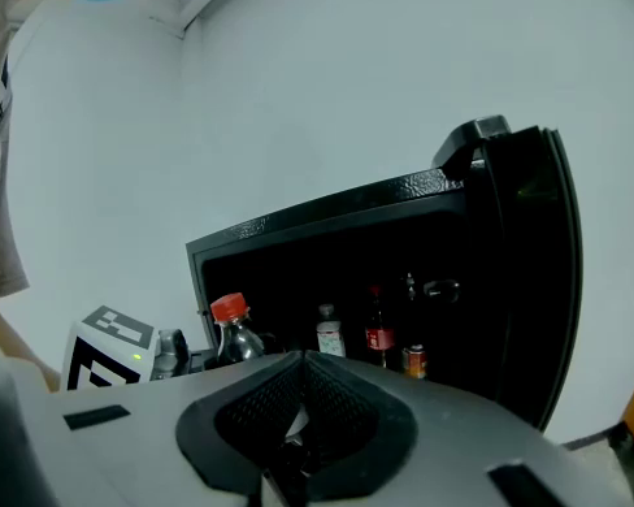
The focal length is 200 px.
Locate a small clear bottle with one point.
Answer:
(331, 334)

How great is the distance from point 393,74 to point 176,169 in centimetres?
99.3

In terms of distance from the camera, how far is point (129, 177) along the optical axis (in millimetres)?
601

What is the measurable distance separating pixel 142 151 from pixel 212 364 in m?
1.01

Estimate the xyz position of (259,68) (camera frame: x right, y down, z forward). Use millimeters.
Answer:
(-235, -785, 620)

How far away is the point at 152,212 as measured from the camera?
685 millimetres

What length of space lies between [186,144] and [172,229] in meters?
0.46

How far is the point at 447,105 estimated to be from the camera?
0.41m

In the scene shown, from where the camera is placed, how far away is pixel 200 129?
775 mm

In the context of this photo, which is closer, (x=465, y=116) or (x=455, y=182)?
(x=455, y=182)

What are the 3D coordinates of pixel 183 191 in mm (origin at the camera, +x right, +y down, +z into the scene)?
(-645, -299, 810)

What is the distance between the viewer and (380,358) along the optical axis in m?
0.39

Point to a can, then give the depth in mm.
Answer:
(415, 362), 341 mm

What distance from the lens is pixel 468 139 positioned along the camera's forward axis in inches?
3.22

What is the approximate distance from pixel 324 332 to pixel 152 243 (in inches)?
30.83

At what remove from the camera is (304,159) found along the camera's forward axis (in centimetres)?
60.5

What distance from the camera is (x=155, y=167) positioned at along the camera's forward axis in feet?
2.28

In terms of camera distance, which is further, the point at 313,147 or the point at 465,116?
the point at 313,147

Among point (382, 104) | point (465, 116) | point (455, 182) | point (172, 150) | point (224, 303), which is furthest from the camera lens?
point (172, 150)

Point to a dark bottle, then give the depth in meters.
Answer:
(380,329), 0.364 meters
